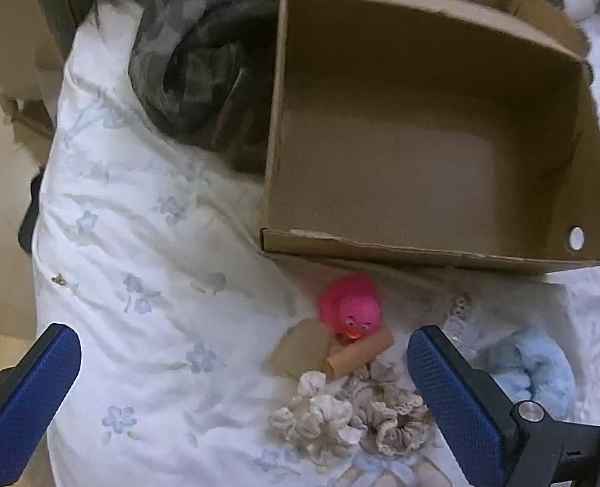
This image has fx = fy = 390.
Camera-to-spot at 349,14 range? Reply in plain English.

The spot at 349,14 sits 10.2 inches from the camera.

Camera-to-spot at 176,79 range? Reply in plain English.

The spot at 176,79 sits 12.5 inches from the camera.

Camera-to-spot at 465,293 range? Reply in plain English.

The spot at 465,293 sits 11.4 inches from the camera.

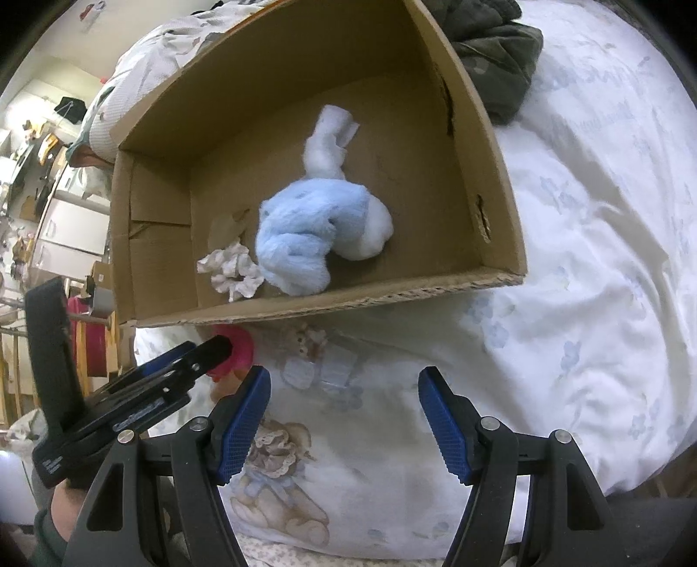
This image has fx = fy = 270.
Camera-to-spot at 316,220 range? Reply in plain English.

The spot at 316,220 sits 4.6 inches from the camera.

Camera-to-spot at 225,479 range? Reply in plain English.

The spot at 225,479 sits 2.4 inches from the camera.

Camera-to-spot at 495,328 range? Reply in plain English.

The spot at 495,328 sits 4.9 inches from the camera.

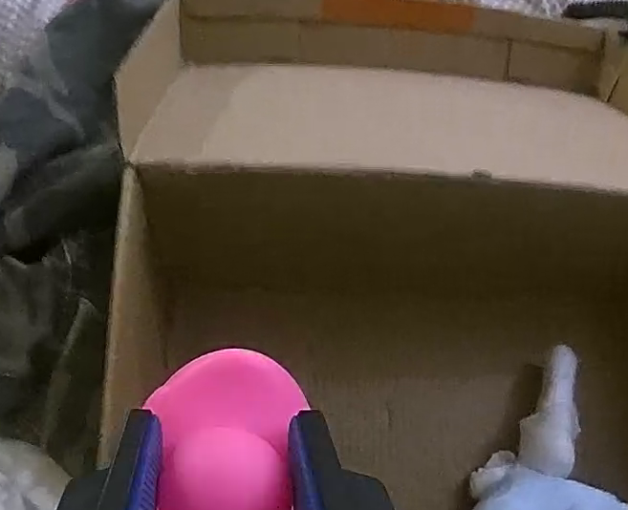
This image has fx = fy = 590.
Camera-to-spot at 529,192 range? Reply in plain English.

The spot at 529,192 sits 8.3 inches from the camera.

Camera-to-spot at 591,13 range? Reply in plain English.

The spot at 591,13 sits 14.4 inches from the camera.

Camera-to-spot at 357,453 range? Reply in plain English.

The spot at 357,453 sits 10.2 inches from the camera.

